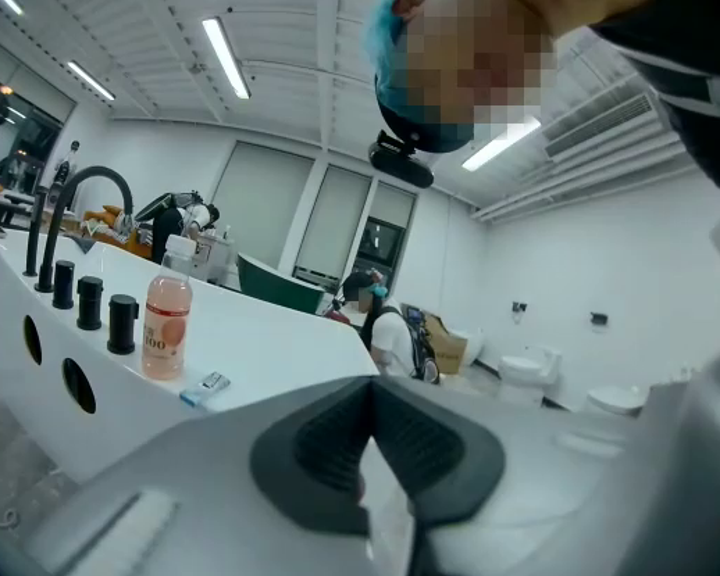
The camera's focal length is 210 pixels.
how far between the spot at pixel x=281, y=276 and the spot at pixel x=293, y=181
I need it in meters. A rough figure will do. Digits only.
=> 1.72
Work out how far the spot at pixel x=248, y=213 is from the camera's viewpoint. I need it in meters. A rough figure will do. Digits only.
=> 2.97
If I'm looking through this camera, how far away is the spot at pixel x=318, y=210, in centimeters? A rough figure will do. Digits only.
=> 318
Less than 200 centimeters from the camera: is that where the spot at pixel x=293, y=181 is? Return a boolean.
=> false
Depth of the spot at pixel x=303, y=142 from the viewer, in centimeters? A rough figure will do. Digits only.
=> 294
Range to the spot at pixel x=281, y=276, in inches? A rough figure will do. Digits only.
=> 95
